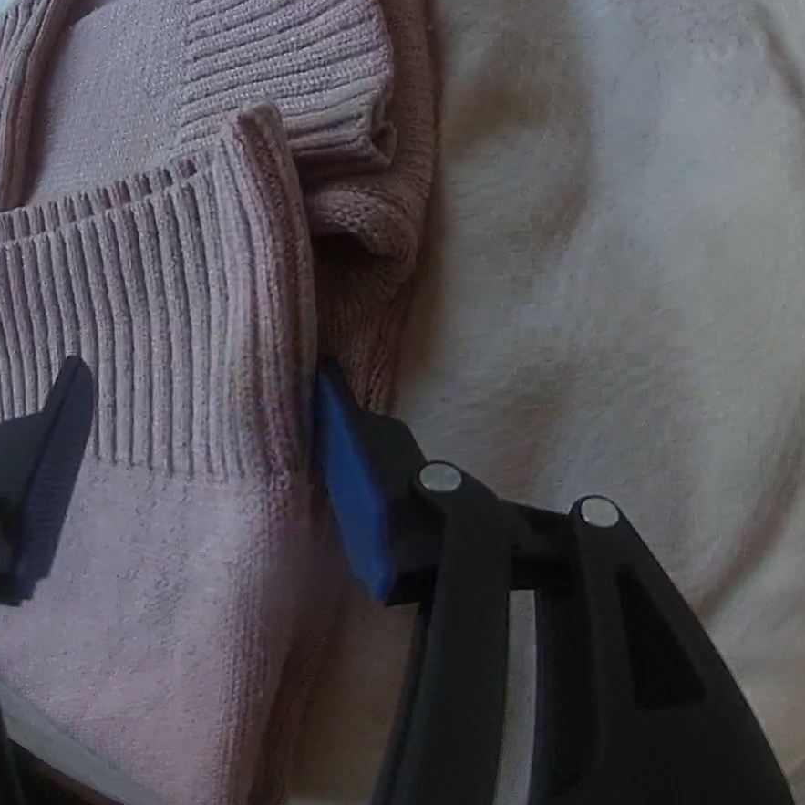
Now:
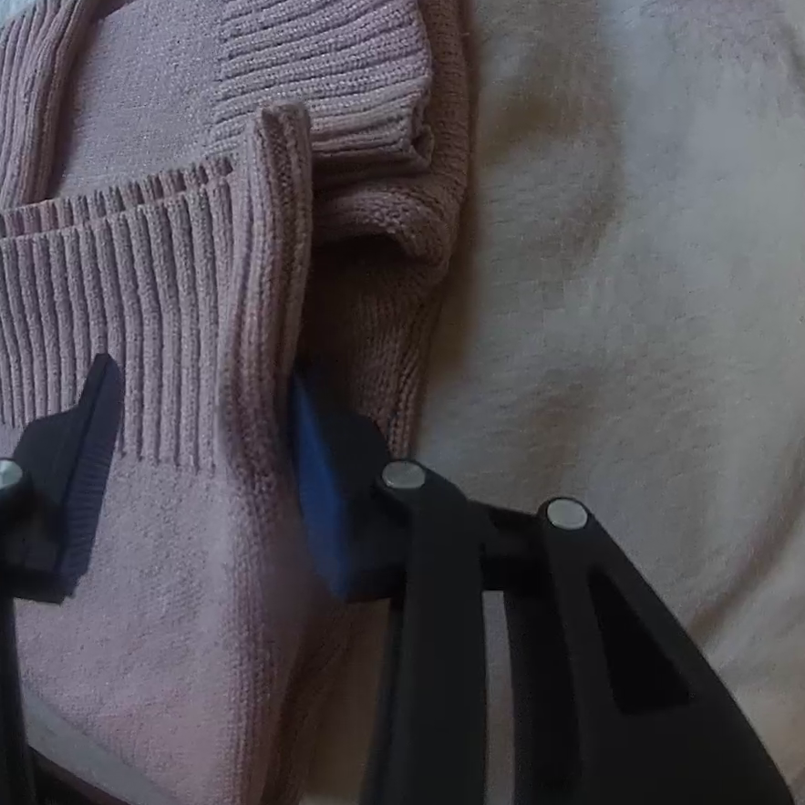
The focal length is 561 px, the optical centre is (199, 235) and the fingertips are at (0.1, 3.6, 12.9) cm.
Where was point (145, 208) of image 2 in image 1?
[112, 212]
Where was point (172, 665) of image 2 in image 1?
[151, 668]
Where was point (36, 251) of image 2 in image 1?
[9, 258]
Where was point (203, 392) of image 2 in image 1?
[176, 394]
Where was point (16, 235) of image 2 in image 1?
out of view
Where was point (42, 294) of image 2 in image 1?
[17, 301]
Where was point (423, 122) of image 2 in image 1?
[384, 119]
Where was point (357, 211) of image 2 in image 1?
[320, 211]
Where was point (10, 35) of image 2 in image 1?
out of view
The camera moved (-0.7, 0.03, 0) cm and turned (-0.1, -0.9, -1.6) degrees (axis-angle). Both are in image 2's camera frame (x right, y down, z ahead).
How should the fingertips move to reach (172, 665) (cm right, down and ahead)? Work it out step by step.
In image 1: (151, 668)
Lens distortion: too large to triangulate
Estimated depth: about 12.4 cm
Right of the camera: about -0.8 cm
Down from the camera: about 12.2 cm
From the fingertips = (right, down, depth) - fingertips = (-0.8, 12.2, 12.4) - (0.1, 3.6, 12.9) = (-0.9, 8.6, -0.5) cm
Between the fingers? no
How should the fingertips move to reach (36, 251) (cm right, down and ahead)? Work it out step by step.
In image 1: (9, 258)
Lens distortion: too large to triangulate
Estimated depth: about 18.4 cm
Right of the camera: about -5.5 cm
Down from the camera: about 0.5 cm
From the fingertips = (right, down, depth) - fingertips = (-5.5, 0.5, 18.4) - (0.1, 3.6, 12.9) = (-5.6, -3.1, 5.5) cm
Between the fingers? no
